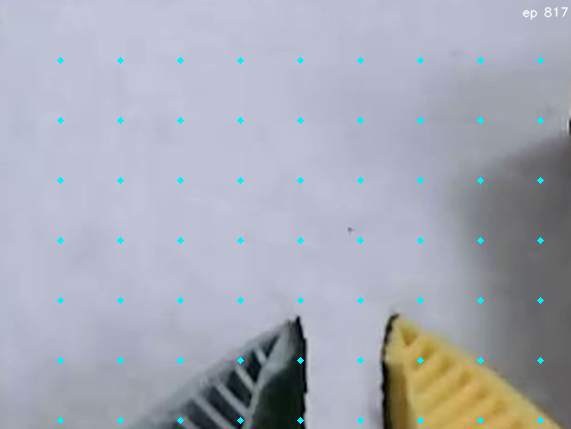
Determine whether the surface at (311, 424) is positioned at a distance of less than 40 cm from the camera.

yes

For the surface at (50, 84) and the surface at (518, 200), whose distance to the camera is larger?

the surface at (50, 84)

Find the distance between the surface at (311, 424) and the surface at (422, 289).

4.2 cm

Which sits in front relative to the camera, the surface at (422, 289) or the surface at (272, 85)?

the surface at (422, 289)

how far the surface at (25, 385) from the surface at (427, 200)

10.7 cm

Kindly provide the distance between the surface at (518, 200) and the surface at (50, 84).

13.8 cm

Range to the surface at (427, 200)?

21.6 cm

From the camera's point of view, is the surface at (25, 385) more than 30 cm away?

no

